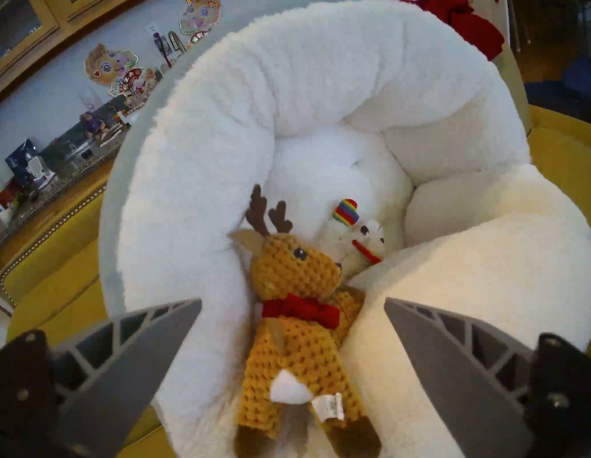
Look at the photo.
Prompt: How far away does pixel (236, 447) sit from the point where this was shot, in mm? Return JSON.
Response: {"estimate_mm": 158}

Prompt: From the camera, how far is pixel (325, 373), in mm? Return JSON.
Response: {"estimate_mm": 161}

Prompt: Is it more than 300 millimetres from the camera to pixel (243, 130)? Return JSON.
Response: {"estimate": false}

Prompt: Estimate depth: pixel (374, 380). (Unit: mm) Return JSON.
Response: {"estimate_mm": 176}

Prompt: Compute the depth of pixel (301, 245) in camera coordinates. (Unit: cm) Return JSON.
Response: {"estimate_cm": 21.8}

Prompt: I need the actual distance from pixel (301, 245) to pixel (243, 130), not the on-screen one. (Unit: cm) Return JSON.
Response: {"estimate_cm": 9.6}

